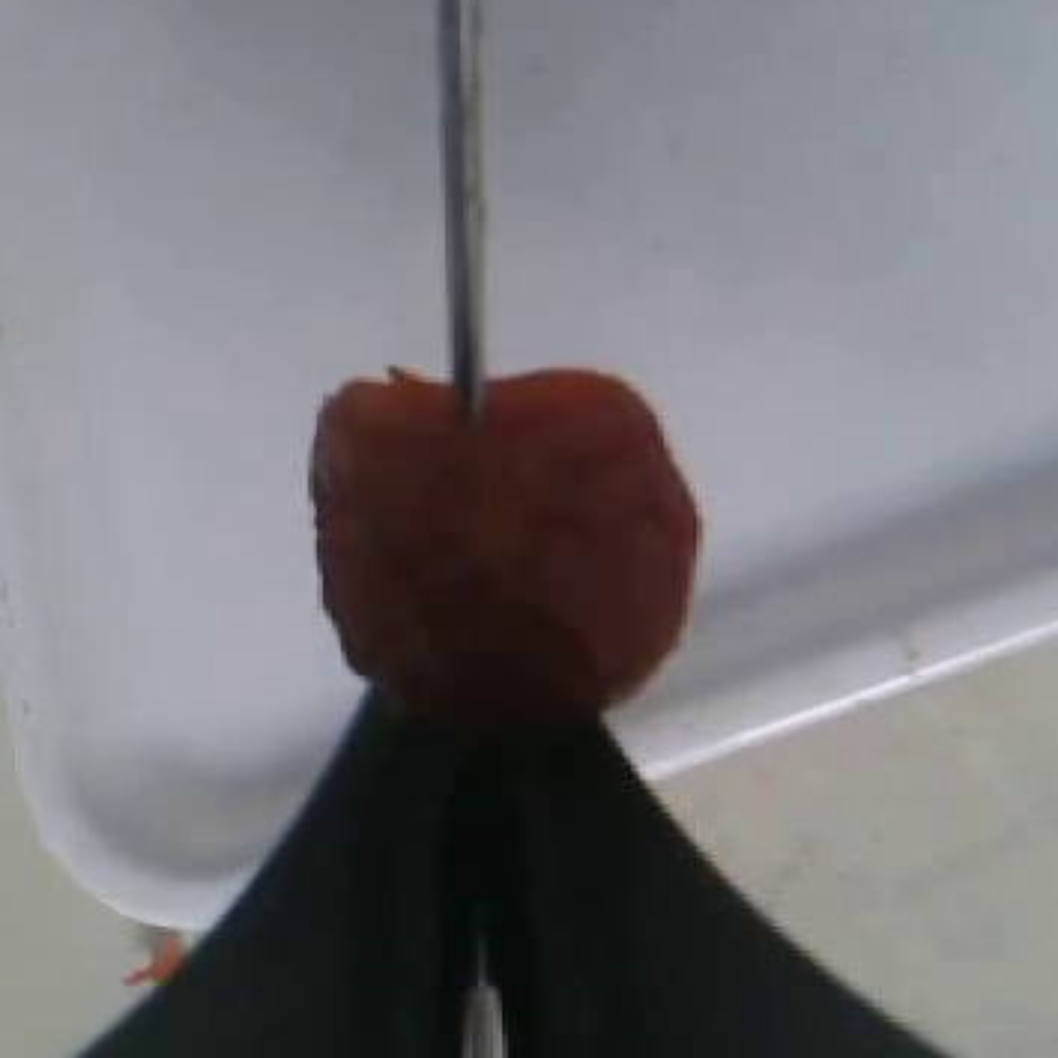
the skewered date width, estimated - 1.1 inches
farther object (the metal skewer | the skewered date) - The metal skewer
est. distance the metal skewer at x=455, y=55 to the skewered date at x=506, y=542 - 5.4 inches
